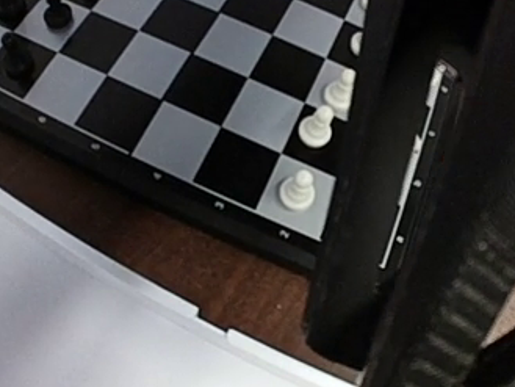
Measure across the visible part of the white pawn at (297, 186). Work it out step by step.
True size ~ 1.8 cm
Edge pixels: (297, 171), (297, 210)
Apparent size = 210 - 171 = 39 px
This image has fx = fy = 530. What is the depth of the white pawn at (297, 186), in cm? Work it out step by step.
Distance = focal length * true size / apparent size = 530 * 1.8 / 39 = 24.5 cm
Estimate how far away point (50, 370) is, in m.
0.19
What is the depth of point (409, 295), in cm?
6.2
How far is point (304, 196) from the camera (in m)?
0.24
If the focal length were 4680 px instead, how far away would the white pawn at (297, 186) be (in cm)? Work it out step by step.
Distance = focal length * true size / apparent size = 4680 * 1.8 / 39 = 216.0 cm
